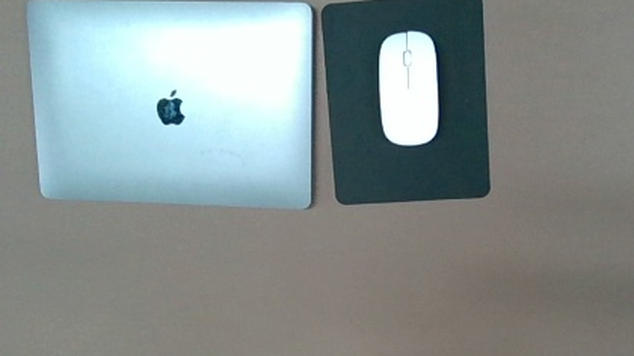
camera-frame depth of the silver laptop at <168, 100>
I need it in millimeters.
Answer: 617 mm.
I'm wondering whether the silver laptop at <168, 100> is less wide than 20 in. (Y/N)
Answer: Y.
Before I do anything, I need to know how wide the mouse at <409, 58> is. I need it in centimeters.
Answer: 5.8 cm.
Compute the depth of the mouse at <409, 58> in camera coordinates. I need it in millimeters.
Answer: 587 mm.
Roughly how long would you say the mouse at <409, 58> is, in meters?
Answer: 0.115 m.
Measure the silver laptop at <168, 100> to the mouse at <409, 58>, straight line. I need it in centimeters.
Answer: 25.9 cm.
